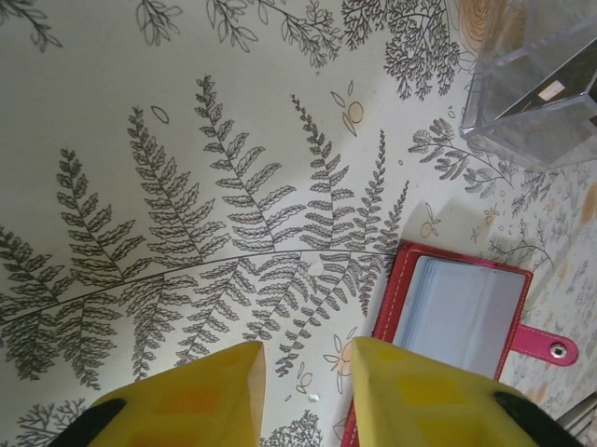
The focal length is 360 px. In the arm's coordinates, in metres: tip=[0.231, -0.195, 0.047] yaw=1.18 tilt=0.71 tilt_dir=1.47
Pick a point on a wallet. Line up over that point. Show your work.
Wallet: at (451, 309)
Going straight down, the gripper lands at: (243, 310)
Gap right in the image ~ 0.106 m
Gap up in the image ~ -0.032 m
Image right, in the arm's axes = (cos(yaw), sin(yaw)) = (cos(1.18), sin(1.18)) = (0.381, 0.925)
Image up, in the arm's axes = (-sin(yaw), cos(yaw)) = (-0.925, 0.381)
Move = gap right * image right + gap up * image up = 0.106 * (0.381, 0.925) + (-0.032) * (-0.925, 0.381) = (0.070, 0.086) m
New position = tip + move = (0.231, -0.195) + (0.070, 0.086) = (0.301, -0.109) m
Distance to move = sqrt(0.070**2 + 0.086**2) = 0.111 m
Lined up already (within 0.02 m)? 0.111 >= 0.02, so no
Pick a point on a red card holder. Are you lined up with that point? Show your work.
Red card holder: at (556, 349)
Going straight down, the gripper lands at: (243, 310)
Gap right in the image ~ 0.232 m
Gap up in the image ~ -0.102 m
Image right, in the arm's axes = (cos(yaw), sin(yaw)) = (cos(1.18), sin(1.18)) = (0.381, 0.925)
Image up, in the arm's axes = (-sin(yaw), cos(yaw)) = (-0.925, 0.381)
Move = gap right * image right + gap up * image up = 0.232 * (0.381, 0.925) + (-0.102) * (-0.925, 0.381) = (0.183, 0.176) m
New position = tip + move = (0.231, -0.195) + (0.183, 0.176) = (0.414, -0.019) m
Distance to move = sqrt(0.183**2 + 0.176**2) = 0.254 m
Lined up (within 0.02 m)? 0.254 >= 0.02, so no
